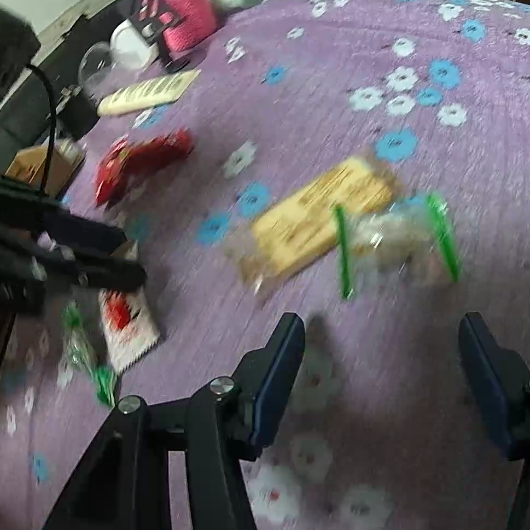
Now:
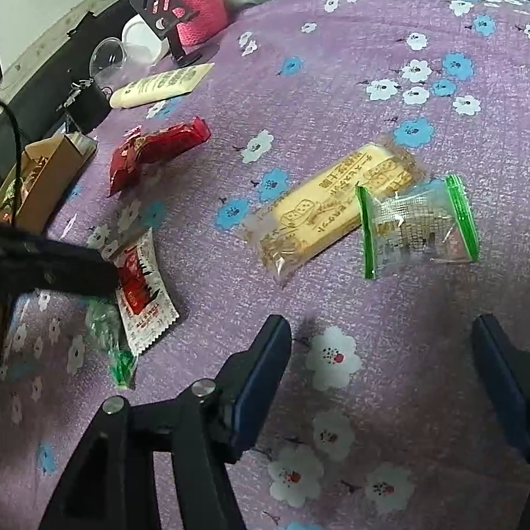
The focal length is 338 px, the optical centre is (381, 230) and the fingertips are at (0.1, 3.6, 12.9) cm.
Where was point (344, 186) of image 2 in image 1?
[323, 203]
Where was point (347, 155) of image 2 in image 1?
[327, 169]
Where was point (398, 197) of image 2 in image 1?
[376, 217]
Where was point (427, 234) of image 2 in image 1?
[405, 255]
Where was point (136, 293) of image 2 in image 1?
[119, 310]
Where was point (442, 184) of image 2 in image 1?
[422, 203]
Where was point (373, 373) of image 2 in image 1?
[351, 395]
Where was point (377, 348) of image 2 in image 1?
[354, 370]
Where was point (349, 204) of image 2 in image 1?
[327, 222]
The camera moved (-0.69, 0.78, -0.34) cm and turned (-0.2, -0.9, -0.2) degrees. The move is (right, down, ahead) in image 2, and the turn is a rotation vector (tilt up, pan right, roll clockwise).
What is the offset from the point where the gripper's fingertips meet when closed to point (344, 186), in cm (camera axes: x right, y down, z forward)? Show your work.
In image 1: (323, 203)
Lens distortion: small
With the camera's turn undone = (323, 203) rotated by (0.2, 0.9, 0.2) degrees = (329, 202)
Disparity in y = 202 - 186 = 16 px
Pixels from centre = 202 - 230 = -28 px
Depth = (focal length × move down - pixels from centre × move ahead) / disparity = (338 × 0.78 - (-28) × (-0.34)) / 16 = (263.64 - 9.52) / 16 = 254.12 / 16 = 15.9 cm
Right of the camera = (x - centre x) × depth / focal length = (344 - 381) × 15.9 / 338 = -1.7 cm
Down from the camera = (y - centre y) × depth / focal length = (186 - 230) × 15.9 / 338 = -2.1 cm
From the fingertips = (right, down, depth) - fingertips = (-1.7, -2.1, 15.9) - (0.1, 3.6, 12.9) = (-1.8, -5.7, 3.0) cm
Would the fingertips close on that exact spot? no
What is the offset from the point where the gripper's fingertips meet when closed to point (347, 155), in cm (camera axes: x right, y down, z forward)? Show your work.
In image 1: (327, 169)
Lens distortion: small
With the camera's turn undone = (327, 169) rotated by (0.2, 0.9, 0.2) degrees = (333, 168)
Disparity in x = 333 - 347 = -14 px
Pixels from centre = 333 - 381 = -48 px
Depth = (focal length × move right - pixels from centre × move ahead) / disparity = (338 × (-0.69) - (-48) × (-0.34)) / (-14) = (-233.22 - 16.32) / (-14) = -249.54 / (-14) = 17.8 cm
Right of the camera = (x - centre x) × depth / focal length = (347 - 381) × 17.8 / 338 = -1.8 cm
Down from the camera = (y - centre y) × depth / focal length = (155 - 230) × 17.8 / 338 = -3.9 cm
From the fingertips = (right, down, depth) - fingertips = (-1.8, -3.9, 17.8) - (0.1, 3.6, 12.9) = (-1.9, -7.5, 4.9) cm
Would the fingertips close on that exact spot? no
